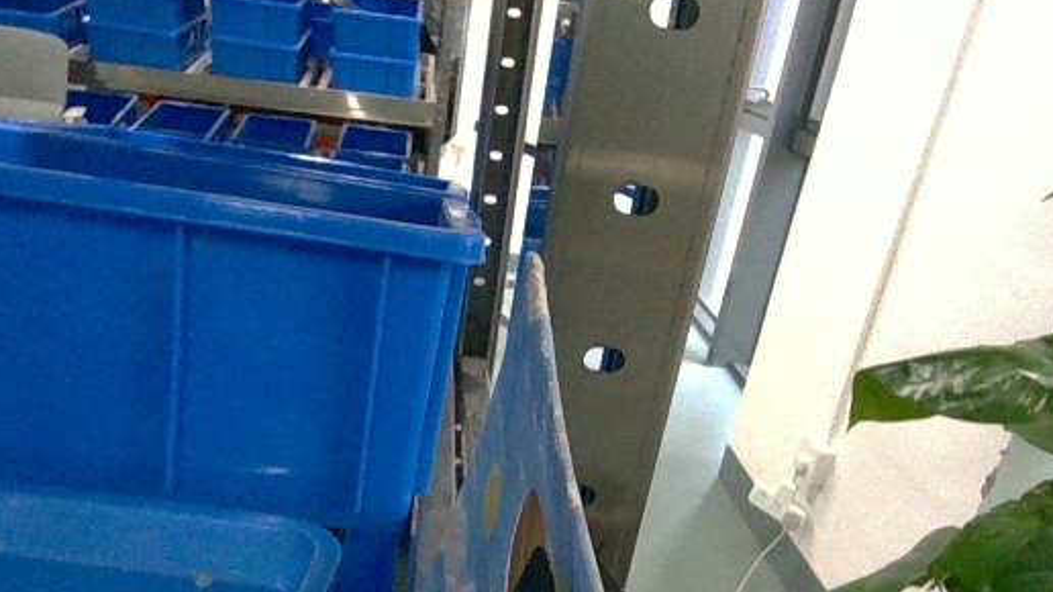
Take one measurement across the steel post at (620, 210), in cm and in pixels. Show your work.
True size ≈ 5.0 cm
Edges: (552, 196), (713, 230)
Apparent size = √((713 − 552)² + (230 − 196)²) = 165 px
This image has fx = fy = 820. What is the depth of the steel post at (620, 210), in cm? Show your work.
Depth = focal length × true size ÷ apparent size = 820 × 5.0 ÷ 165 = 24.8 cm
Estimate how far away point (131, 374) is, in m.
0.40
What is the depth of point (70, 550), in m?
0.40
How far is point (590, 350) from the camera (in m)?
0.26
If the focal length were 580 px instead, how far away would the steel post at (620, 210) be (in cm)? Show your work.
Depth = focal length × true size ÷ apparent size = 580 × 5.0 ÷ 165 = 17.6 cm
